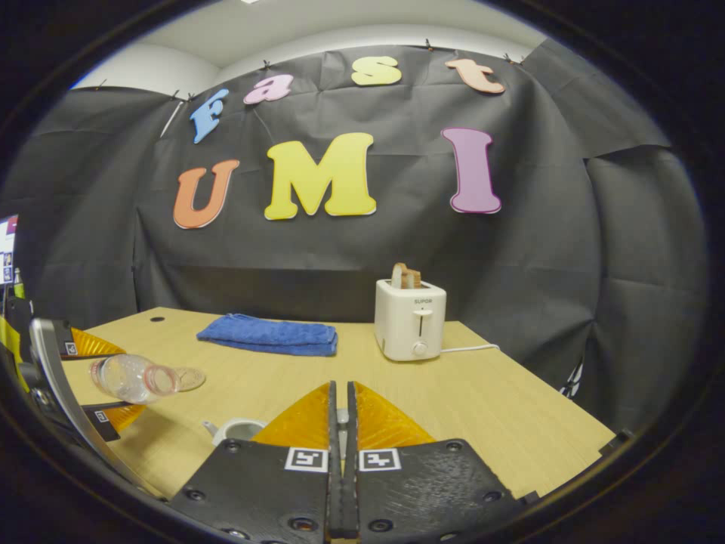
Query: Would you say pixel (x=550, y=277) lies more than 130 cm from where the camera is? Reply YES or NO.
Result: NO
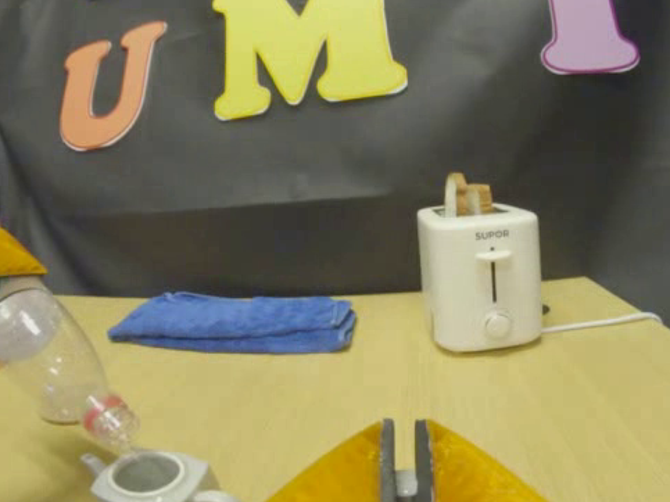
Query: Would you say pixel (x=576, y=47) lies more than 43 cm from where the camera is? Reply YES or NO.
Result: YES
